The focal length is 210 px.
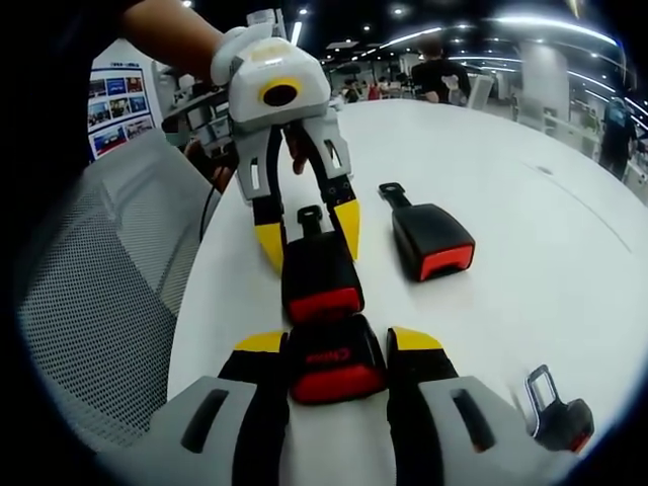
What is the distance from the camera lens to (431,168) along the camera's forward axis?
0.29 m

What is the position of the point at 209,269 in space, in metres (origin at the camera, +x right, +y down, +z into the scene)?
(-0.133, 0.033, 0.208)

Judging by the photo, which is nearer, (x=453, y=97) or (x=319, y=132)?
(x=319, y=132)

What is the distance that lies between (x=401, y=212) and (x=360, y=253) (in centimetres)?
5.1

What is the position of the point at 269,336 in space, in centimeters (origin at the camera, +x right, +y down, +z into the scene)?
(-3.0, 4.8, 9.5)

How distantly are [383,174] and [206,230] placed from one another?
28.2 centimetres

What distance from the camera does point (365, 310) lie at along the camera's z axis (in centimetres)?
14.1

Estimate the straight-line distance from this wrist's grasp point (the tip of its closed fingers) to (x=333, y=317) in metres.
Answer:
0.02

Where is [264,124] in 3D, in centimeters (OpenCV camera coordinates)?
(-5.0, -8.9, 14.2)

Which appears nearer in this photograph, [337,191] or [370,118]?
[337,191]

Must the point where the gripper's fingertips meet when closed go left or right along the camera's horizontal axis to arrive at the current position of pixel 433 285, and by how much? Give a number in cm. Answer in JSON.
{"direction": "right", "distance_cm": 7.3}

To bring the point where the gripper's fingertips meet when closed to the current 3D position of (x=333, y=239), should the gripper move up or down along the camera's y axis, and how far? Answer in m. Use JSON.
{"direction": "up", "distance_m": 0.062}

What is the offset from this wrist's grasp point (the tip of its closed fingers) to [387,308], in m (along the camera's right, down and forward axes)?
(0.035, -0.015, 0.012)

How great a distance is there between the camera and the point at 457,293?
132mm

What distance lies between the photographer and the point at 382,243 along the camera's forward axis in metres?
0.19

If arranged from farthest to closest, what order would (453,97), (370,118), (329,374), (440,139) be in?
(453,97) → (370,118) → (440,139) → (329,374)

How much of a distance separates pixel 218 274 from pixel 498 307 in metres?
0.25

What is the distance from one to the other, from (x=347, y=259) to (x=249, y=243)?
13.3cm

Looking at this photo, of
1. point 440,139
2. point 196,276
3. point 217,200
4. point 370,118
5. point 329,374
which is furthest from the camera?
point 370,118

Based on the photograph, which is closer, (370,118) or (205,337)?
(205,337)

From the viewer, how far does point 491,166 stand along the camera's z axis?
274 mm

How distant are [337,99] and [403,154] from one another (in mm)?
1082

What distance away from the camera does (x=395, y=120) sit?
2.102 feet

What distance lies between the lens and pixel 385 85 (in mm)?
3747

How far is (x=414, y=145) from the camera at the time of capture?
393 millimetres

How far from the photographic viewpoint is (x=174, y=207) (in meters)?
0.26

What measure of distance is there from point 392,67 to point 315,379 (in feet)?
21.33
